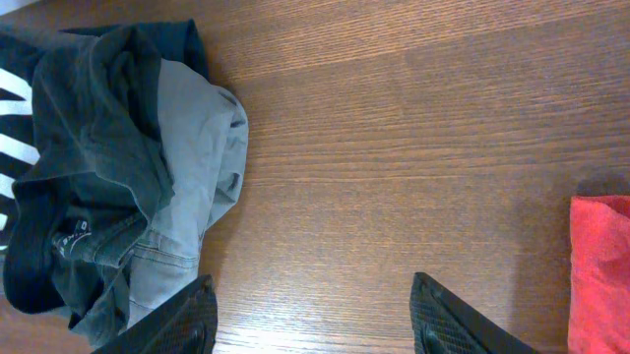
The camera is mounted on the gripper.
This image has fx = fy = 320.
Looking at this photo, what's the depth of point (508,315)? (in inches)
9.5 inches

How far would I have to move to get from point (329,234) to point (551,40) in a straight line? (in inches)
8.8 inches

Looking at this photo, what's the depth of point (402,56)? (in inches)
10.1 inches

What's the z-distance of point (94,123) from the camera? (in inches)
8.7 inches

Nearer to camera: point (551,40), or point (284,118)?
point (551,40)

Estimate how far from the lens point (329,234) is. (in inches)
11.3 inches

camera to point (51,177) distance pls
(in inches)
9.5 inches

